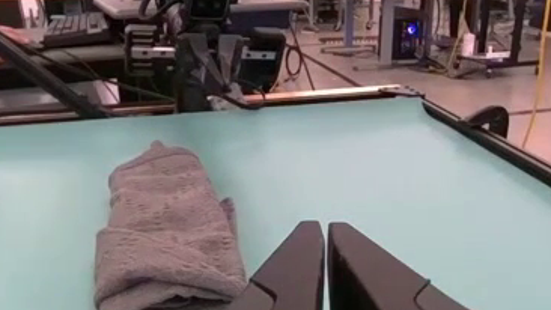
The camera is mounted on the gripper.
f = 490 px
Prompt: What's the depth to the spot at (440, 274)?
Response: Roughly 15.2 in from the viewpoint.

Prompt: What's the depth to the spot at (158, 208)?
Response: Roughly 16.1 in from the viewpoint.

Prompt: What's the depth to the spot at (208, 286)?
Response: Roughly 13.2 in from the viewpoint.

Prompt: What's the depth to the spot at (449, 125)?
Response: Roughly 28.9 in from the viewpoint.

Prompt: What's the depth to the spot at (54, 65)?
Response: Roughly 45.8 in from the viewpoint.

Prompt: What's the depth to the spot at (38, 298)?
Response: Roughly 14.3 in from the viewpoint.

